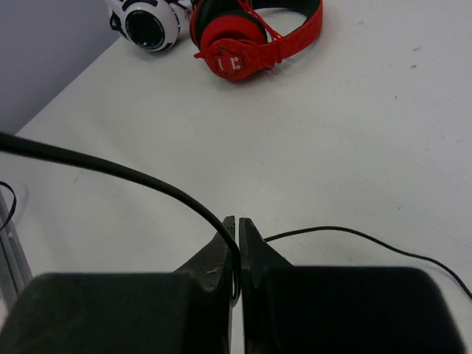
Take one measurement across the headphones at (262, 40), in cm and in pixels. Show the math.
Actual size: about 16.5 cm
Opposite edges: (192, 40), (314, 40)
Size in pixels = 314 - 192 = 122 px
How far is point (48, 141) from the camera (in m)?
0.520
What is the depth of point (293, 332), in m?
0.030
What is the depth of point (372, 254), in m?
0.242
